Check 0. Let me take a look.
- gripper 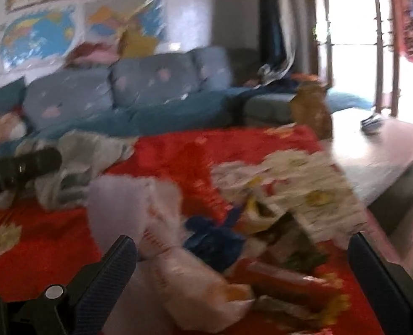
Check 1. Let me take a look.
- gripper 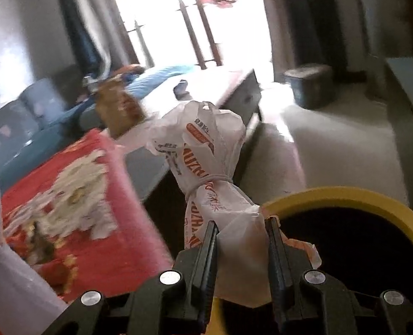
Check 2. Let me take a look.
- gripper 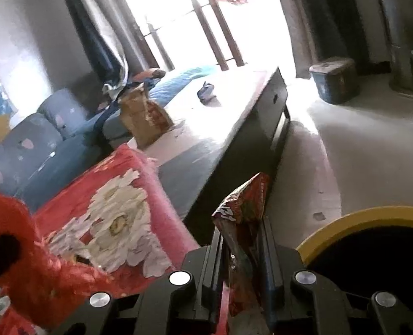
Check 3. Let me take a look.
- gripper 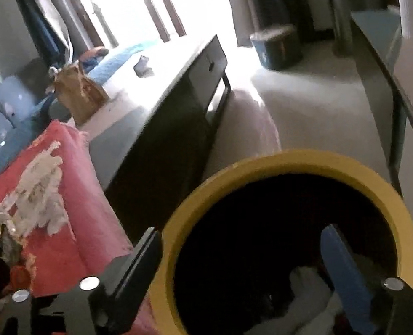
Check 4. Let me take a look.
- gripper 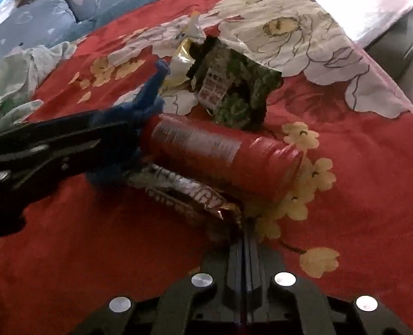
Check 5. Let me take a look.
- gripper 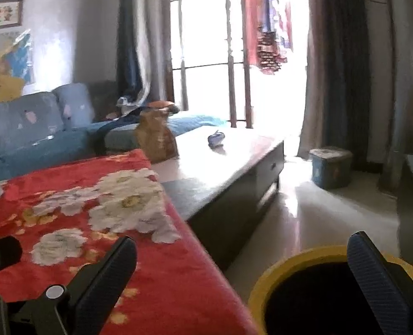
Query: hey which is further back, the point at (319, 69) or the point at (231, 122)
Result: That's the point at (231, 122).
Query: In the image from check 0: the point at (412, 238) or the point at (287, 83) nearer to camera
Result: The closer one is the point at (412, 238).
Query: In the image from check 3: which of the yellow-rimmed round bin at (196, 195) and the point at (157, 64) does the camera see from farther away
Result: My answer is the point at (157, 64).
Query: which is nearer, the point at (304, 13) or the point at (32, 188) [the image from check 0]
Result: The point at (32, 188), it seems.
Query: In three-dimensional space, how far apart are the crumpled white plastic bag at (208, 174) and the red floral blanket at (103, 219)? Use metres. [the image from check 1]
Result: About 0.23 m.
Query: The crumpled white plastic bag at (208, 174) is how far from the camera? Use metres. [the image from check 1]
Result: 0.15 m or so.
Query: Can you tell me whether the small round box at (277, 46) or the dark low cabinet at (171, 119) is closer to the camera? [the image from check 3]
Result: The dark low cabinet sits closer.
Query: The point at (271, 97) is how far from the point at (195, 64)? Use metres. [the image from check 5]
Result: My estimate is 0.93 m.
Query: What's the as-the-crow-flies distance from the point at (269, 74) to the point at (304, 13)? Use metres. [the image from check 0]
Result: I get 0.82 m.
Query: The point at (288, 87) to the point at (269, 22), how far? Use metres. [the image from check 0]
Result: It comes to 0.88 m.
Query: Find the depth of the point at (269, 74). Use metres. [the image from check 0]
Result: I'd say 2.53 m.
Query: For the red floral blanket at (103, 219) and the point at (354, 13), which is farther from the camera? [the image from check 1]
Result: The point at (354, 13) sits farther back.
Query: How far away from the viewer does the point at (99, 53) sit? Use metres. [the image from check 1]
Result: Estimated at 2.37 m.
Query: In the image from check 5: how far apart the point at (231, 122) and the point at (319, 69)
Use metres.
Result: Around 1.11 m, point to point.
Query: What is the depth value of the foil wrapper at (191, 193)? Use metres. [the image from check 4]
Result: Maybe 0.12 m.
